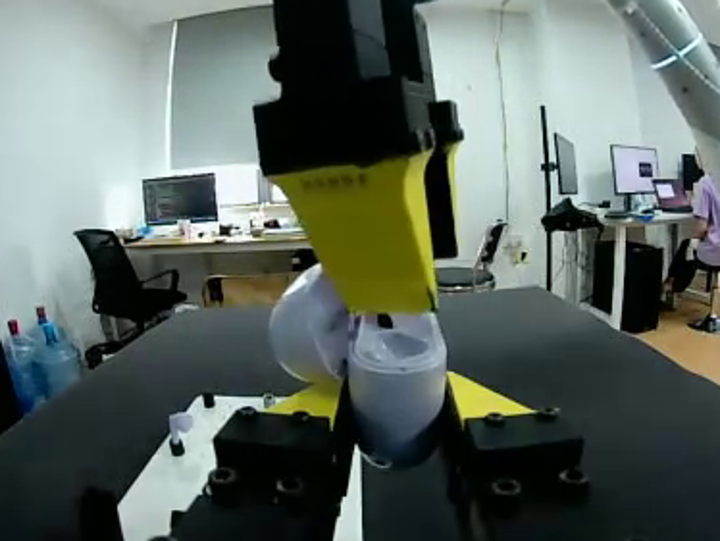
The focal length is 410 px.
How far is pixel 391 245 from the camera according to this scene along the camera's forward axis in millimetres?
74

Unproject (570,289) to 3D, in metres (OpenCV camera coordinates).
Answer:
(1.462, 0.165, 2.566)

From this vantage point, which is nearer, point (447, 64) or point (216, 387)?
point (216, 387)

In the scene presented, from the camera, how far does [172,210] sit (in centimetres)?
256.3

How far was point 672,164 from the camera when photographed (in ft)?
7.952

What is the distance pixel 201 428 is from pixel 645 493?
0.334 m

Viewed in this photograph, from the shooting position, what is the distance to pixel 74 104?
6.508 feet

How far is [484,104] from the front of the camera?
2.643 meters

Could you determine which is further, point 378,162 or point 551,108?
point 551,108

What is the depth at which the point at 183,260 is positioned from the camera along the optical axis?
2703 mm

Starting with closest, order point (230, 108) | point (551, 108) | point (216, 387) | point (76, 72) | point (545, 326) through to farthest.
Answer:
point (216, 387) < point (545, 326) < point (76, 72) < point (551, 108) < point (230, 108)

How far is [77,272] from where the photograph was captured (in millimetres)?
2127

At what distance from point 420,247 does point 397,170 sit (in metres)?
0.018

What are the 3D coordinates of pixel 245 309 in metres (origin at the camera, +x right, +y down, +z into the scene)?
(-0.208, 0.073, 0.718)

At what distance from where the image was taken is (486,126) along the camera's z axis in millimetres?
2665

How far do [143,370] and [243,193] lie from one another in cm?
250.6

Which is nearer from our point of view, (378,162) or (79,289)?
(378,162)

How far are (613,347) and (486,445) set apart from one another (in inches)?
16.54

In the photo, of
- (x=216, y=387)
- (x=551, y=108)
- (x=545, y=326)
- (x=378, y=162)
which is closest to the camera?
(x=378, y=162)

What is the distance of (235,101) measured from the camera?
106.29 inches

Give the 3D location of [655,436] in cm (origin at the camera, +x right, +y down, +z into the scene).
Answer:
(21.8, 13.5, 23.0)

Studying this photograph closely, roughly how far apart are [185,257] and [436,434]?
288.3 cm

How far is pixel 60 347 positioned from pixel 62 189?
3.578 feet
